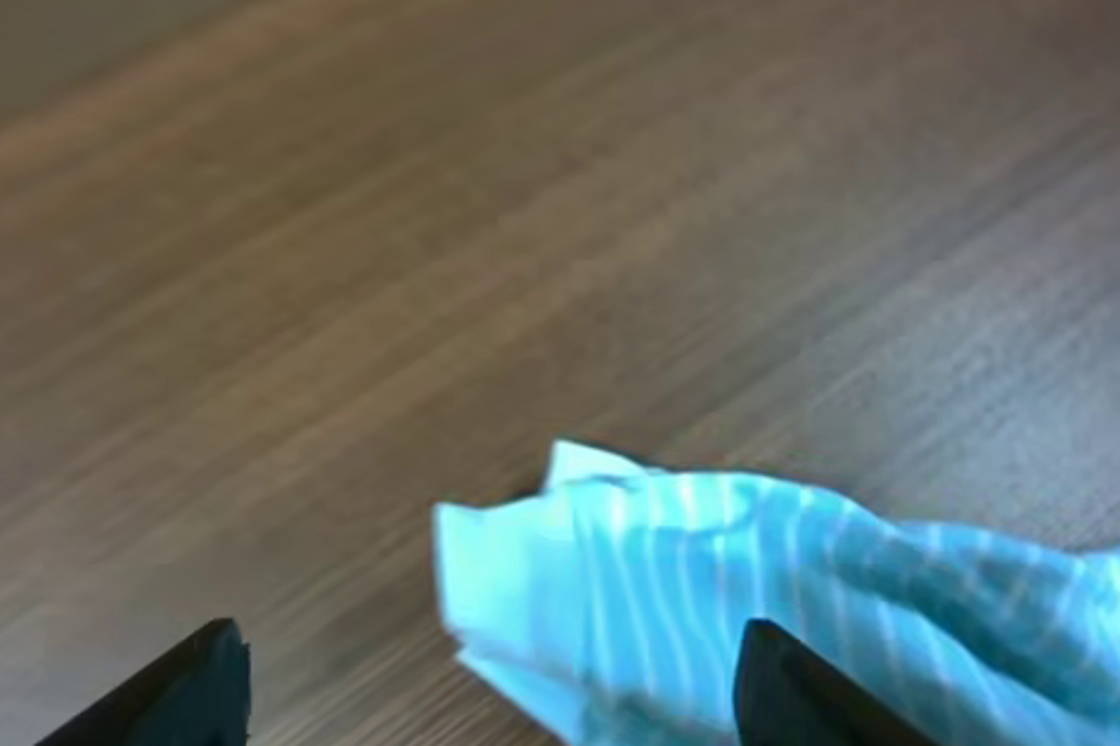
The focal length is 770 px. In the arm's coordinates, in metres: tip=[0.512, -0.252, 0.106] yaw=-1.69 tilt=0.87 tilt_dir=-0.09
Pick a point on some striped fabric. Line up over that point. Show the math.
Striped fabric: pixel (1061, 659)
Where the gripper would land: (510, 691)
Gap right in the picture ~ 0.130 m
Gap up in the picture ~ 0.006 m
Picture right, in the arm's axes = (cos(yaw), sin(yaw)) = (cos(-1.69), sin(-1.69)) = (-0.119, -0.993)
Picture up, in the arm's axes = (-sin(yaw), cos(yaw)) = (0.993, -0.119)
Move = gap right * picture right + gap up * picture up = 0.130 * (-0.119, -0.993) + 0.006 * (0.993, -0.119) = (-0.010, -0.130) m
Goal = tip + move = (0.512, -0.252) + (-0.010, -0.130) = (0.502, -0.382) m
Length of the move = sqrt((-0.010)**2 + (-0.130)**2) = 0.130 m
Already lined up (within 0.02 m)? 0.130 >= 0.02, so no
